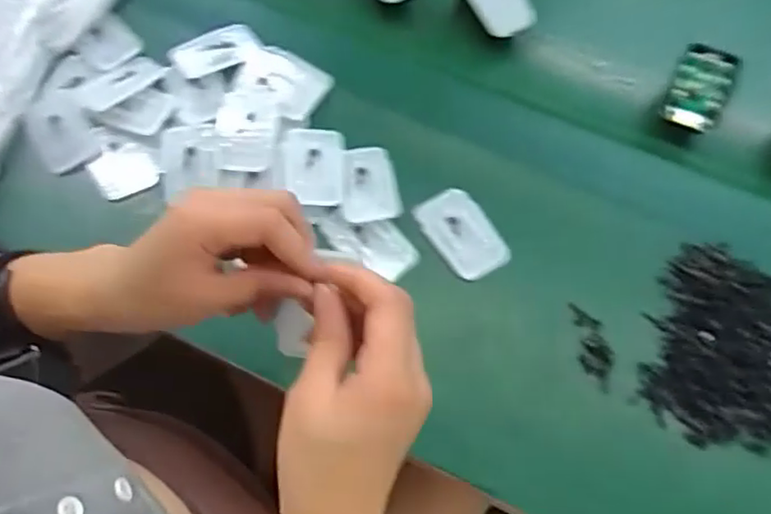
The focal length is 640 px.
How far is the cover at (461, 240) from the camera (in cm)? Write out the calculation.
Opposite edges: (434, 195), (490, 272)
Physical span ≈ 7.3 cm
Apparent span = √((490 - 434)² + (272 - 195)²) = 95 px
Depth = focal length × physical span / apparent span = 640 × 7.3 / 95 = 49.2 cm
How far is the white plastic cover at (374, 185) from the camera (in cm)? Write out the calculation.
Opposite edges: (369, 147), (369, 222)
Physical span ≈ 5.9 cm
Apparent span = 222 - 147 = 75 px
Depth = focal length × physical span / apparent span = 640 × 5.9 / 75 = 50.3 cm
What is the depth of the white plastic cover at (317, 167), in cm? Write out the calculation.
Opposite edges: (313, 128), (313, 206)
Physical span ≈ 6.1 cm
Apparent span = 206 - 128 = 78 px
Depth = focal length × physical span / apparent span = 640 × 6.1 / 78 = 50.1 cm
